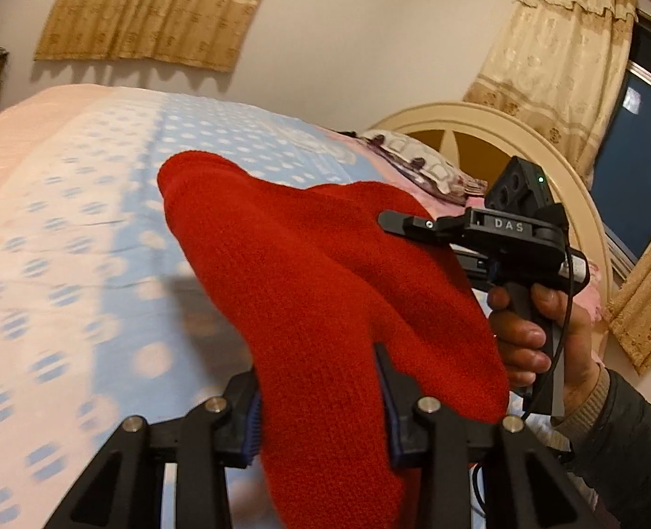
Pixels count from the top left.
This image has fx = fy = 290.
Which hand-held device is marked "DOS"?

None; the visible marking reads "DAS".

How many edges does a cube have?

A cube has twelve edges.

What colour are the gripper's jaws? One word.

Black

What's the camera's distance to the point at (133, 422)?

0.059 metres.

Is the camera closer to the cream headboard near (495, 132) than to the red knitted garment near (312, 287)?

No.

So how far away from us is the point at (205, 208) in this picture?

0.126 metres.

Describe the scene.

A bedroom is seen from a gripper's camera, with a red knitted item held up over a bed with patterned bedding. A hand on the right holds another black gripper that also grips the fabric. A curved headboard and patterned curtains are in the background.

